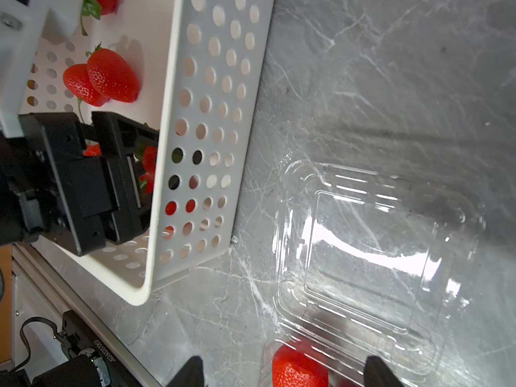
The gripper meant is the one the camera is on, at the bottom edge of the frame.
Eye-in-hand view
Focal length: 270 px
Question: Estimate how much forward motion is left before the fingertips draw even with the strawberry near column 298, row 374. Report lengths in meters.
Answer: ~0.046 meters

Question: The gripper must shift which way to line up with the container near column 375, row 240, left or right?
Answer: right

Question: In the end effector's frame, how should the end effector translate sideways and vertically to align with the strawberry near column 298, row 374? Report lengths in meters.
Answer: right: 0.008 meters, down: 0.067 meters

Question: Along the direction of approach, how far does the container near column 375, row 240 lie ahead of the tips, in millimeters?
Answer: ~85 millimeters

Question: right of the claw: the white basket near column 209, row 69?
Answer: no

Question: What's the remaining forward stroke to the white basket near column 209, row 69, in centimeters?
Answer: ~11.2 centimeters

